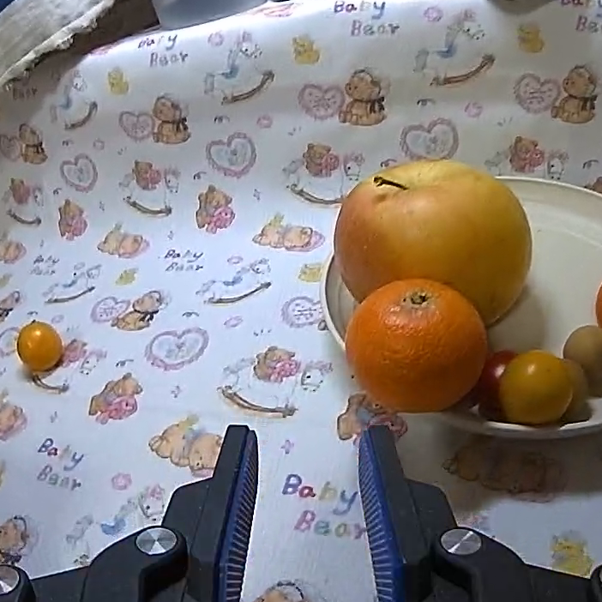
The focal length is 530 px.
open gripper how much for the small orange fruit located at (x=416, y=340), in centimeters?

About 4.7 centimeters, judging by the image.

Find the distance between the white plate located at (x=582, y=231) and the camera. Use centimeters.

It's roughly 28.2 centimeters from the lens.

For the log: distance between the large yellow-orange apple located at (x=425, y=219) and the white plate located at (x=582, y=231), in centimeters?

Approximately 14.4 centimeters.

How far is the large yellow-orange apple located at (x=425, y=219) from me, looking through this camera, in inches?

The camera is 7.9 inches from the large yellow-orange apple located at (x=425, y=219).

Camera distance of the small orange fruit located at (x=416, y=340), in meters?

0.167 meters or so.

